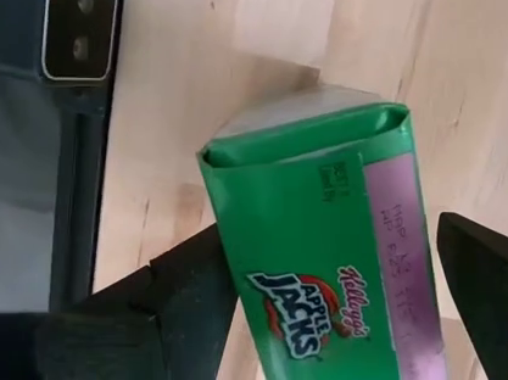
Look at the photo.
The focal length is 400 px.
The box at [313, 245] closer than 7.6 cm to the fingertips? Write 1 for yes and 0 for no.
1

